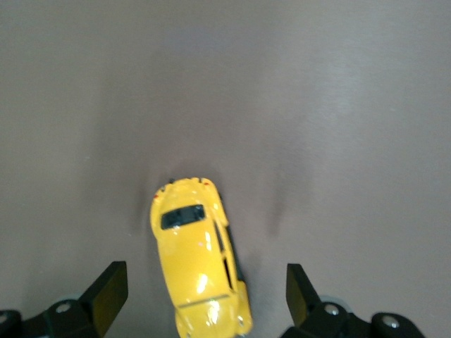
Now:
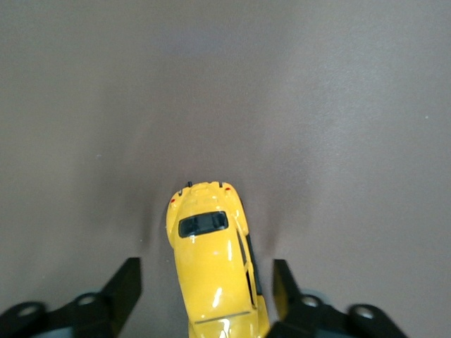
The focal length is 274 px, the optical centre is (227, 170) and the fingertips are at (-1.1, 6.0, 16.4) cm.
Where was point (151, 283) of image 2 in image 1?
[141, 272]
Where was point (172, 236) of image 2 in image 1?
[155, 229]
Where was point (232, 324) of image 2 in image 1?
[213, 307]
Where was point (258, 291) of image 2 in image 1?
[239, 277]
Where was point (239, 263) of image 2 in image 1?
[216, 251]
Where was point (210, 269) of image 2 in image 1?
[190, 258]
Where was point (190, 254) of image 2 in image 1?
[172, 245]
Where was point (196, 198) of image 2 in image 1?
[177, 194]
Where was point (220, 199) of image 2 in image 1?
[199, 194]
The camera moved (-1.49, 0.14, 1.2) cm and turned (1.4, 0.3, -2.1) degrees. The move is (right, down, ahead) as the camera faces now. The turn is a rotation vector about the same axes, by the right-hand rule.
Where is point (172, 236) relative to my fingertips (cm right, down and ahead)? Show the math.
Match in image 1: (155, 229)
Lens distortion: small
Corrected for the turn = (155, 229) rotated by (-1.4, -0.3, 2.1) degrees = (151, 233)
Shift in x = 151 - 172 = -21 px
Pixels from centre = 151 - 227 = -76 px
Depth = (focal length * move right - pixels from centre * move ahead) / shift = (274 * (-1.49) - (-76) * 1.2) / (-21) = (-408.26 - (-91.2)) / (-21) = -317.06 / (-21) = 15.1 cm
Right of the camera = (x - centre x) * depth / focal length = (172 - 227) * 15.1 / 274 = -3.0 cm
Down from the camera = (y - centre y) * depth / focal length = (236 - 170) * 15.1 / 274 = 3.6 cm
From the fingertips = (right, down, depth) - fingertips = (-3.0, 3.6, 15.1) - (-1.1, 6.0, 16.4) = (-1.9, -2.4, -1.3) cm
Between the fingers? no
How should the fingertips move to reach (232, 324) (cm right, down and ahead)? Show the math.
Match in image 1: (213, 307)
Lens distortion: small
Corrected for the turn = (213, 307) rotated by (-1.4, -0.3, 2.1) degrees = (206, 315)
Shift in x = 206 - 232 = -26 px
Pixels from centre = 206 - 227 = -21 px
Depth = (focal length * move right - pixels from centre * move ahead) / shift = (274 * (-1.49) - (-21) * 1.2) / (-26) = (-408.26 - (-25.2)) / (-26) = -383.06 / (-26) = 14.7 cm
Right of the camera = (x - centre x) * depth / focal length = (232 - 227) * 14.7 / 274 = 0.3 cm
Down from the camera = (y - centre y) * depth / focal length = (324 - 170) * 14.7 / 274 = 8.3 cm
From the fingertips = (right, down, depth) - fingertips = (0.3, 8.3, 14.7) - (-1.1, 6.0, 16.4) = (1.4, 2.3, -1.7) cm
Between the fingers? no
